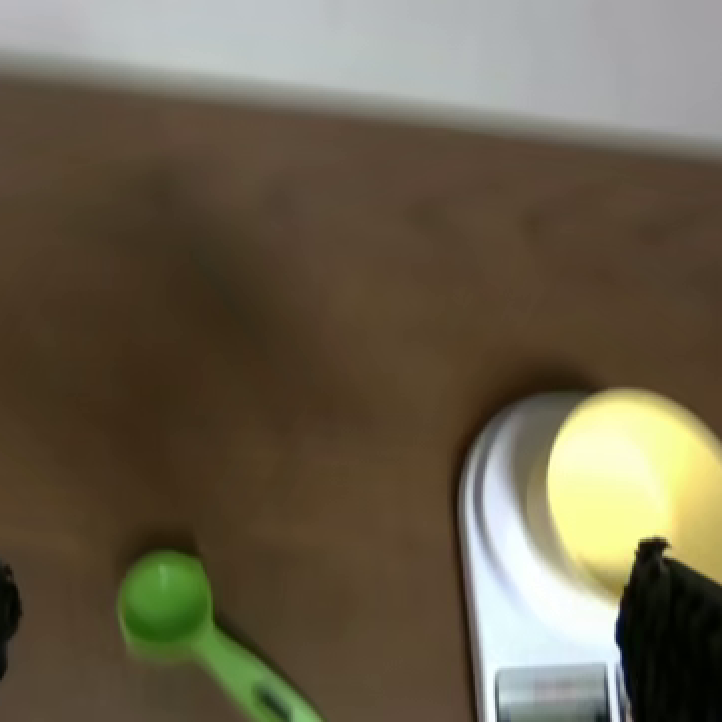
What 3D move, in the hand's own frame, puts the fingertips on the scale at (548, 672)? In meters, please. Right by 0.124 meters; down by 0.239 meters; forward by 0.174 meters
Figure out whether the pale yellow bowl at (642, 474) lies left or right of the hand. Right
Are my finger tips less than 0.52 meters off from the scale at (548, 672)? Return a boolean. True
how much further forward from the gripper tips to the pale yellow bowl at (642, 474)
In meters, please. ~0.251 meters
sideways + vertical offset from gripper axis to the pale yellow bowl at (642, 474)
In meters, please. Right by 0.192 meters; down by 0.161 meters
